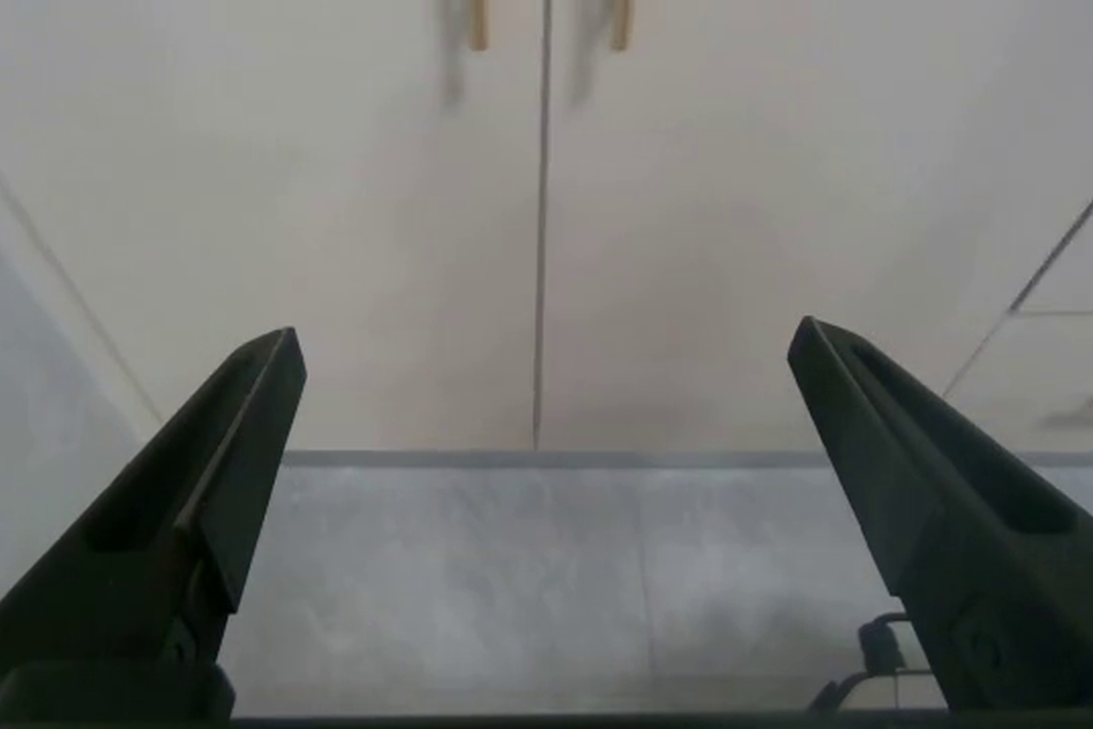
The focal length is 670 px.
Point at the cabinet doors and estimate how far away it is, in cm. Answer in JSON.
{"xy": [745, 225], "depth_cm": 48.6}
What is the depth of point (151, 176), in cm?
45.0
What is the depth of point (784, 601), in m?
0.700
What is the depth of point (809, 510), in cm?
77.2
